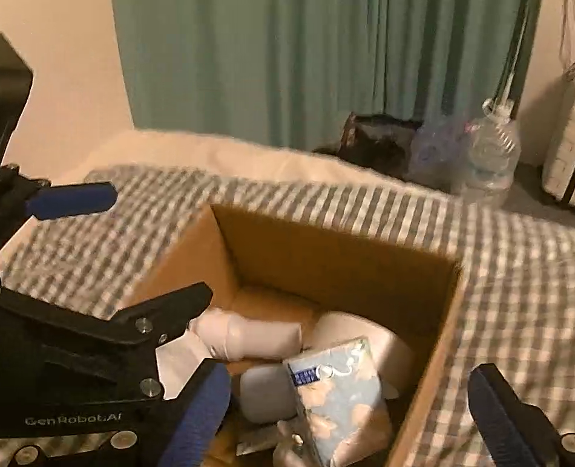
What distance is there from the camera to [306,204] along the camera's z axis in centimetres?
45.0

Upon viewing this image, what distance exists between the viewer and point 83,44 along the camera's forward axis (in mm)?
661

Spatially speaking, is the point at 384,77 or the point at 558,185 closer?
the point at 558,185

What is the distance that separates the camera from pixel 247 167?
0.692 meters

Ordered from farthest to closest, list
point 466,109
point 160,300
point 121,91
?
point 466,109
point 121,91
point 160,300

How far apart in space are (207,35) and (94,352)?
3.815 feet

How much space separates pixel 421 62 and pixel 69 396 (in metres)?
2.304

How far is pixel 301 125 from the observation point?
1.693 meters

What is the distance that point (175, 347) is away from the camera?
237 mm

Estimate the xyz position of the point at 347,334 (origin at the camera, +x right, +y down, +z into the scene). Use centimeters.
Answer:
(4.0, 6.9, 24.7)

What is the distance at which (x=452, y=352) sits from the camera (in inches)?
11.44

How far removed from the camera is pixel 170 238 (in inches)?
17.73

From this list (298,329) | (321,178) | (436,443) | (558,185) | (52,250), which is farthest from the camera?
(558,185)

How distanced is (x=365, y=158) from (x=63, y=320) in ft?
6.041

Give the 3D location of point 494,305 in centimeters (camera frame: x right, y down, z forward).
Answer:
(18.9, 6.5, 30.2)

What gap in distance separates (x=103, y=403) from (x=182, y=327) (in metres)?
0.052

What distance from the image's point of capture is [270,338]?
314 millimetres

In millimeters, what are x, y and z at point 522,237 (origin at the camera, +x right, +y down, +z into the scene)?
(259, 0, 358)

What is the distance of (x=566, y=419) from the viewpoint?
7.39 inches

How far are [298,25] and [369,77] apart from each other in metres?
0.811

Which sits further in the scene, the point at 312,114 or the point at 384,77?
the point at 384,77

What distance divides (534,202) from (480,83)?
0.774 metres

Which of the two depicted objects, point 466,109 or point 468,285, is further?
point 466,109
